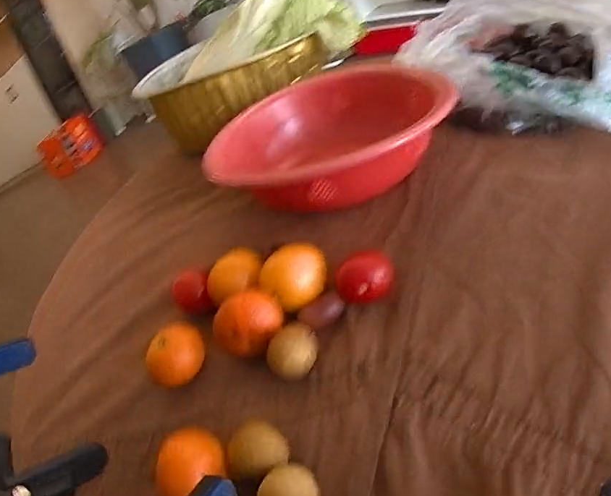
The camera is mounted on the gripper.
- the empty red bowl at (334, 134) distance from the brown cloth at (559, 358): 29.6 centimeters
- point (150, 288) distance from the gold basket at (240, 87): 22.6 centimeters
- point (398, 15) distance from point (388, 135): 188.7 centimeters
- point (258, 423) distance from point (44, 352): 27.0 centimeters
